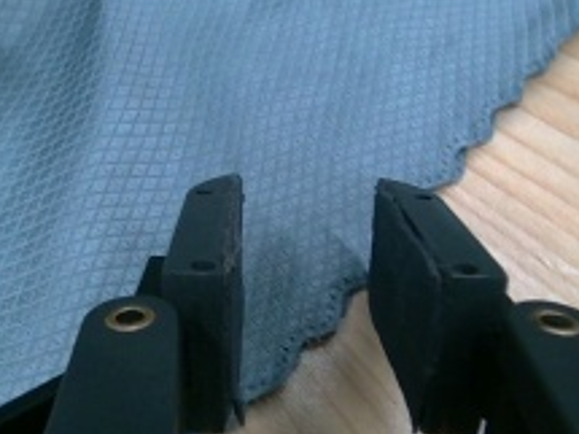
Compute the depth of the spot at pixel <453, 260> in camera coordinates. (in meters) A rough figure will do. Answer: 0.07 m.
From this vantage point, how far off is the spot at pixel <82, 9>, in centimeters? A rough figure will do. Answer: 14 cm.
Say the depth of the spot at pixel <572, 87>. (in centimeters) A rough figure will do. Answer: 14 cm.
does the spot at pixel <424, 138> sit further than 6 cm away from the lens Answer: Yes.
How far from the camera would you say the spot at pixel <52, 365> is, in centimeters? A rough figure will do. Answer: 10 cm.
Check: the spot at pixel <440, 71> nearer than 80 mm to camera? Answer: No.
